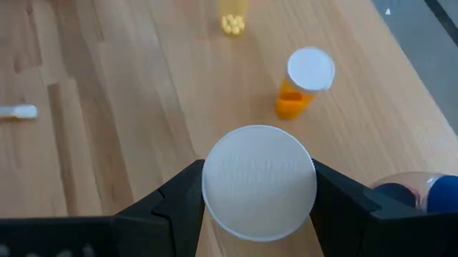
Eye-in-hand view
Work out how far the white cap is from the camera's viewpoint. Approximately 3.5 in.
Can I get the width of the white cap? Approximately 1.7 in.
